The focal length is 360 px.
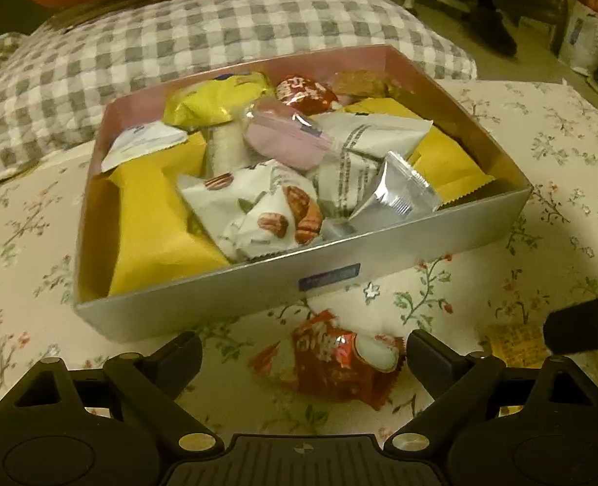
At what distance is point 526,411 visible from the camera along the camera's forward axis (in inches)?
2.40

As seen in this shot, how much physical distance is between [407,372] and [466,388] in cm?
9.8

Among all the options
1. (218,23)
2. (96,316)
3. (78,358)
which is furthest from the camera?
(218,23)

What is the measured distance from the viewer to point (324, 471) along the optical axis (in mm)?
53

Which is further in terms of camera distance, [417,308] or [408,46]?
[408,46]

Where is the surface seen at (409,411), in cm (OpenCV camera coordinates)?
(5.3, 8.1, 15.8)

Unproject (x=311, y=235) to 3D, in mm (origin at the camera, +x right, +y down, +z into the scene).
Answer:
(6, -4, 182)

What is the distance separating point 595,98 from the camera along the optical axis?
3.294ft

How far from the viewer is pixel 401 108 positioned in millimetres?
226

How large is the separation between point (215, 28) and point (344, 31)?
121mm

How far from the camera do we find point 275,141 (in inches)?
6.64

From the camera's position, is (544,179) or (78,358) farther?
(544,179)

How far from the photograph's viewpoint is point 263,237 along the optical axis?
0.155 meters

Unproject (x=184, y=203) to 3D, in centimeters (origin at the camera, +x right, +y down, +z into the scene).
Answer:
(-6.2, -2.1, 19.0)

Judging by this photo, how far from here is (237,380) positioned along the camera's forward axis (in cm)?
17.2

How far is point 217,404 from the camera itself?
0.164 meters

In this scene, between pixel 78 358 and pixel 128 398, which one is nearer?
pixel 128 398

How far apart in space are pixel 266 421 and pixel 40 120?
31.9 cm

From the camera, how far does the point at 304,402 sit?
165mm

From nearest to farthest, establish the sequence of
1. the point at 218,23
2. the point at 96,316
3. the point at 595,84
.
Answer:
the point at 96,316
the point at 218,23
the point at 595,84

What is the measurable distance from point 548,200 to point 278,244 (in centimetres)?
21.6

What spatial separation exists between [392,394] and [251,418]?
0.070m

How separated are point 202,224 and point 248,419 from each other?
0.099m
